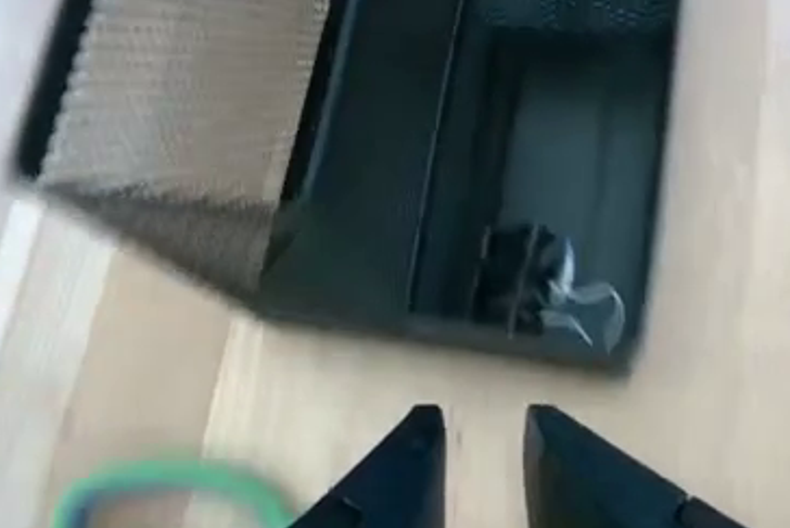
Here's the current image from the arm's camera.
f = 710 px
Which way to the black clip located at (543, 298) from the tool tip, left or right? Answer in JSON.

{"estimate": "right"}

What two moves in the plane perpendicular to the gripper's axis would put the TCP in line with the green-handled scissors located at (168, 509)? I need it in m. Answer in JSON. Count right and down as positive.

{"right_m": -0.079, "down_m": 0.064}

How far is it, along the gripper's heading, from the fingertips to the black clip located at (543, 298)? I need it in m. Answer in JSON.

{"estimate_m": 0.085}

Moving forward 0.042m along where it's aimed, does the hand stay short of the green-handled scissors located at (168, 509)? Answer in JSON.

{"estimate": true}

